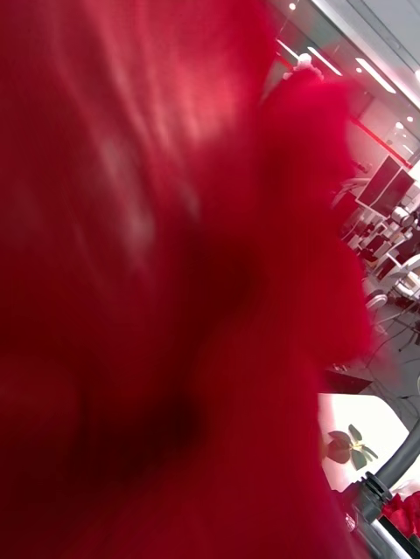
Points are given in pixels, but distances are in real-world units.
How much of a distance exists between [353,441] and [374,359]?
2607 mm

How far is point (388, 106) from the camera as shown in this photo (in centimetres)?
429.5

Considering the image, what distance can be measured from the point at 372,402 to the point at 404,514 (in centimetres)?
40.2

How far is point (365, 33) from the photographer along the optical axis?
13.271ft

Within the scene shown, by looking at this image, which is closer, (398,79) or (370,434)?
(370,434)

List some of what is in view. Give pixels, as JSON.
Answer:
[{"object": "red flower", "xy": [174, 262]}]

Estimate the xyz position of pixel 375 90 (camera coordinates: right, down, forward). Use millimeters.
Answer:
(2101, -2382, 4256)

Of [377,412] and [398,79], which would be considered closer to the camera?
[377,412]

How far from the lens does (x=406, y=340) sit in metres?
3.860

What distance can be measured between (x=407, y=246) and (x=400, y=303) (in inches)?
116.21

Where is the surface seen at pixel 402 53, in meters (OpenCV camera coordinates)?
(2.318, -2.701, 4.039)

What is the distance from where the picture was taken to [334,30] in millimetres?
4076

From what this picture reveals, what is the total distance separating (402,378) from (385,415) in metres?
2.568

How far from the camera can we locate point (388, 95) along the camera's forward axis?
4249 mm

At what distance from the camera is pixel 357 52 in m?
4.120

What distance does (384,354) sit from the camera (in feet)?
10.643

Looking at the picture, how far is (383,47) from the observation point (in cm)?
405.7
